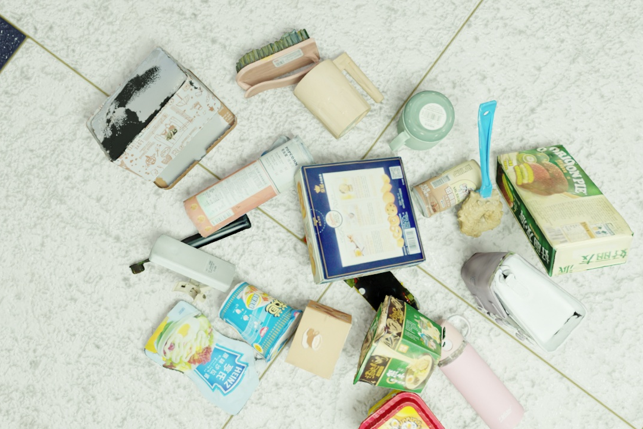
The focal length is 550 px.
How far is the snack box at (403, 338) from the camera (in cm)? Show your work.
Edges: (393, 297), (355, 383)
Actual span ≈ 14.5 cm
Span in the image = √((393 − 355)² + (383 − 297)²) = 94 px
Distance from the camera = focal length × actual span / span in the image = 550 × 14.5 / 94 = 84.8 cm
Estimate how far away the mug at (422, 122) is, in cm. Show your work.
Edges: (397, 122), (454, 122)
Actual span ≈ 9.2 cm
Span in the image = 454 − 397 = 57 px
Distance from the camera = focal length × actual span / span in the image = 550 × 9.2 / 57 = 88.8 cm
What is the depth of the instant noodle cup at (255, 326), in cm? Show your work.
Edges: (227, 294), (288, 339)
Actual span ≈ 12.1 cm
Span in the image = √((288 − 227)² + (339 − 294)²) = 76 px
Distance from the camera = focal length × actual span / span in the image = 550 × 12.1 / 76 = 87.6 cm
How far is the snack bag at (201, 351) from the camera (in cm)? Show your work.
Edges: (160, 323), (254, 390)
Actual span ≈ 19.2 cm
Span in the image = √((254 − 160)² + (390 − 323)²) = 115 px
Distance from the camera = focal length × actual span / span in the image = 550 × 19.2 / 115 = 91.8 cm
